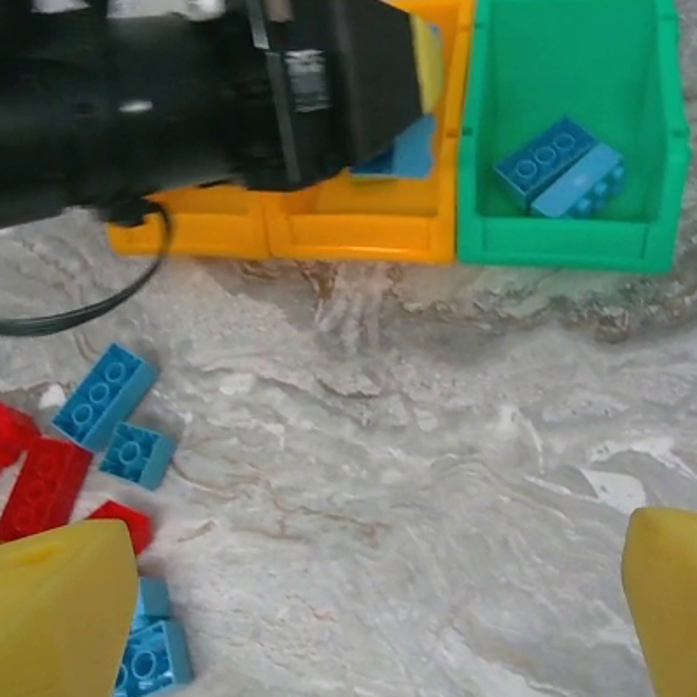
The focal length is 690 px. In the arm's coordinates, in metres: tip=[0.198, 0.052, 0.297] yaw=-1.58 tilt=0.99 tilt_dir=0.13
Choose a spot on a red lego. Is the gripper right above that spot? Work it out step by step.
Red lego: at (4, 433)
Going straight down, the gripper lands at: (507, 650)
Error right in the image ≈ -0.294 m
Error up in the image ≈ 0.127 m
Image right, in the arm's axes = (cos(yaw), sin(yaw)) = (cos(-1.58), sin(-1.58)) = (-0.009, -1.000)
Image up, in the arm's axes = (-sin(yaw), cos(yaw)) = (1.000, -0.009)
Move = error right × image right + error up × image up = -0.294 × (-0.009, -1.000) + 0.127 × (1.000, -0.009) = (0.130, 0.293) m
New position = tip + move = (0.198, 0.052) + (0.130, 0.293) = (0.328, 0.345) m
Length of the move = √(0.130² + 0.293²) = 0.321 m
Lined up (within 0.02 m)? 0.321 ≥ 0.02, so no
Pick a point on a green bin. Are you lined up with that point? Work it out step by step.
Green bin: at (587, 53)
Going straight down, the gripper lands at: (507, 650)
Error right in the image ≈ 0.098 m
Error up in the image ≈ 0.354 m
Image right, in the arm's axes = (cos(yaw), sin(yaw)) = (cos(-1.58), sin(-1.58)) = (-0.009, -1.000)
Image up, in the arm's axes = (-sin(yaw), cos(yaw)) = (1.000, -0.009)
Move = error right × image right + error up × image up = 0.098 × (-0.009, -1.000) + 0.354 × (1.000, -0.009) = (0.353, -0.101) m
New position = tip + move = (0.198, 0.052) + (0.353, -0.101) = (0.551, -0.049) m
Length of the move = √(0.353² + (-0.101)²) = 0.367 m
Lined up (within 0.02 m)? 0.367 ≥ 0.02, so no
